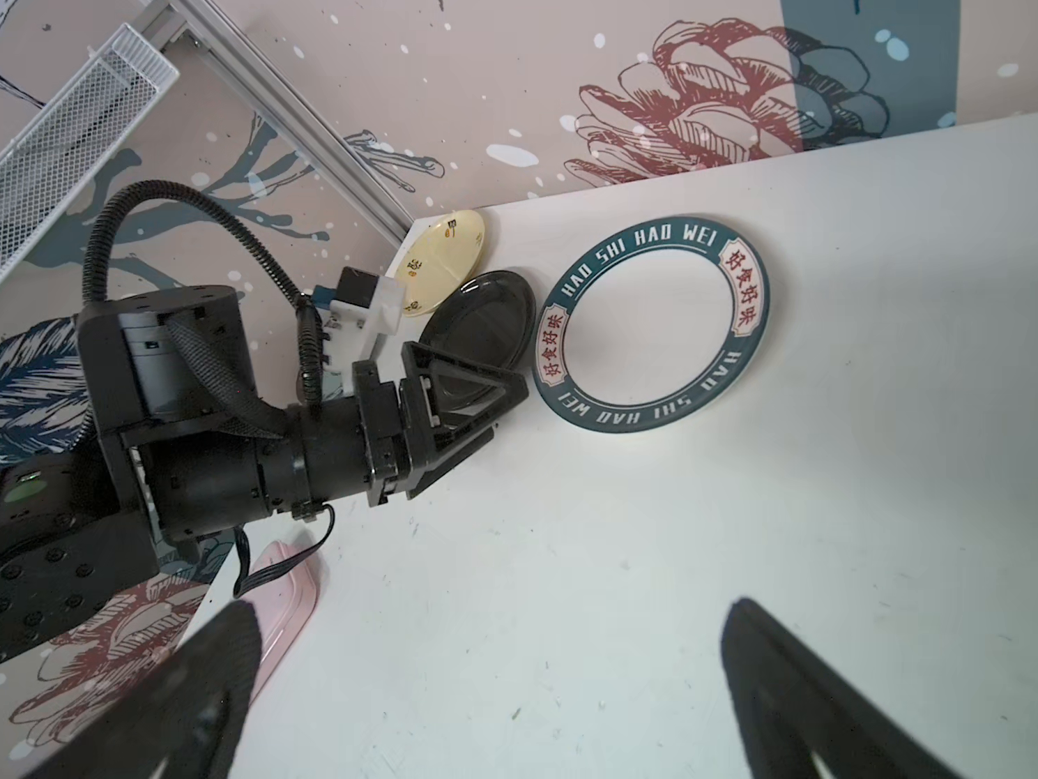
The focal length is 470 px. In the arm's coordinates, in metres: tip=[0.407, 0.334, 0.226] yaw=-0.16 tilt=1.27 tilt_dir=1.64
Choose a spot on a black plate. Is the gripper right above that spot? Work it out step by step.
Black plate: pixel (477, 319)
Going straight down, the gripper lands at: (744, 720)
Gap right in the picture ≈ -0.143 m
Gap up in the picture ≈ 0.315 m
Picture right, in the arm's axes = (cos(yaw), sin(yaw)) = (cos(-0.16), sin(-0.16)) = (0.987, -0.159)
Picture up, in the arm's axes = (-sin(yaw), cos(yaw)) = (0.159, 0.987)
Move = gap right · picture right + gap up · picture up = -0.143 · (0.987, -0.159) + 0.315 · (0.159, 0.987) = (-0.091, 0.334) m
Goal = tip + move = (0.407, 0.334) + (-0.091, 0.334) = (0.316, 0.668) m
Length of the move = √((-0.091)² + 0.334²) = 0.346 m
Lined up (within 0.02 m)? 0.346 ≥ 0.02, so no
